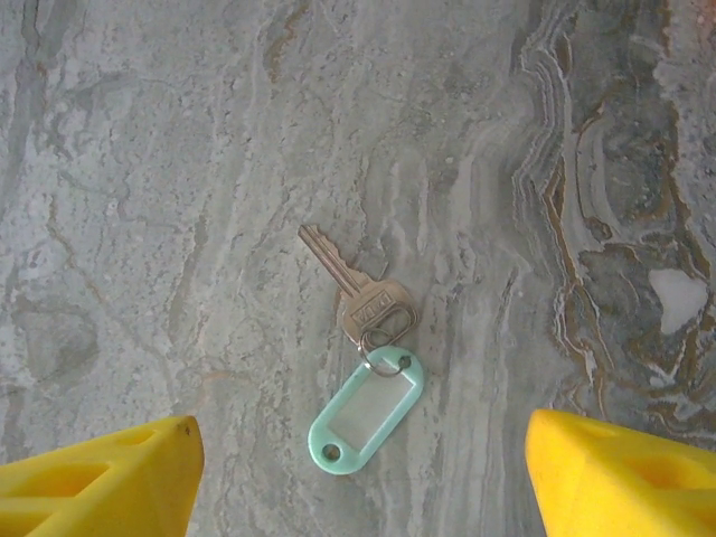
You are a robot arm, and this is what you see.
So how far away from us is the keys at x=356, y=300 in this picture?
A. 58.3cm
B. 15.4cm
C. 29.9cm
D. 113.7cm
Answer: B
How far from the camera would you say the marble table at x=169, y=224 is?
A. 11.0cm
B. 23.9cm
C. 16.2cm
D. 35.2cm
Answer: C
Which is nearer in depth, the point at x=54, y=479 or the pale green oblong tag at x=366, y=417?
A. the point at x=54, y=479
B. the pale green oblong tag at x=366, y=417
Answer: A
